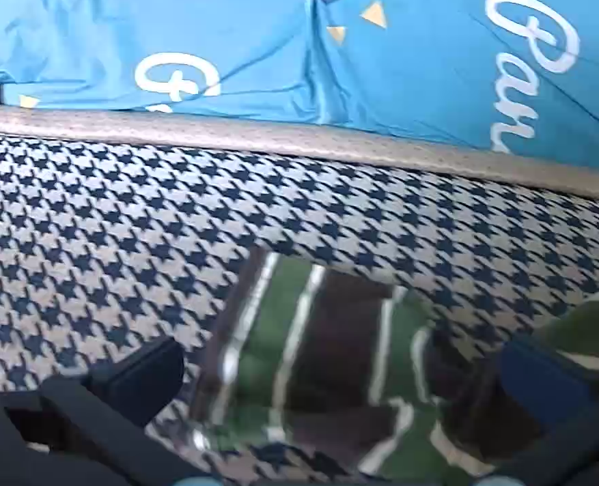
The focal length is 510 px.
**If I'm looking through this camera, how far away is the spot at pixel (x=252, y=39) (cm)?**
About 39.6 cm.

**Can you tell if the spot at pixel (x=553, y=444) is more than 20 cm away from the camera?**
No.

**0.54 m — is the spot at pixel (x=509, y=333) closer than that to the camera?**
Yes.

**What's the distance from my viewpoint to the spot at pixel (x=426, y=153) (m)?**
About 0.389 m.

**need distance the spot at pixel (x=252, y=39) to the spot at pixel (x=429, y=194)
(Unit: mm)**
About 193 mm.

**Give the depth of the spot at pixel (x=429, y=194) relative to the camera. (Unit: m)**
About 0.364 m.

